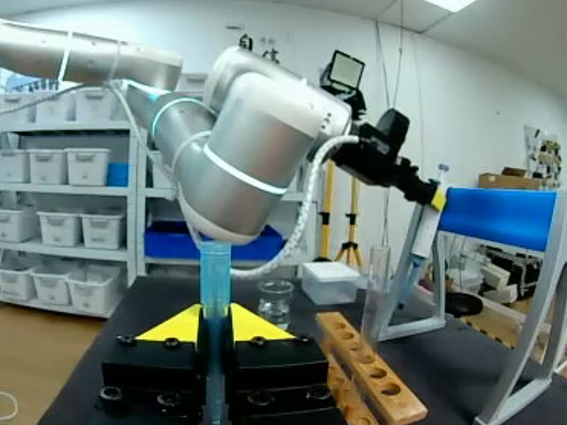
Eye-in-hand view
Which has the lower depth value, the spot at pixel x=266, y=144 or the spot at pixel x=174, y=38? The spot at pixel x=266, y=144.
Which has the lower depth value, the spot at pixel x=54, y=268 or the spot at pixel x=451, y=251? The spot at pixel x=54, y=268.
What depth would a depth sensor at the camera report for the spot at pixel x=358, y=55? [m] 2.65 metres.
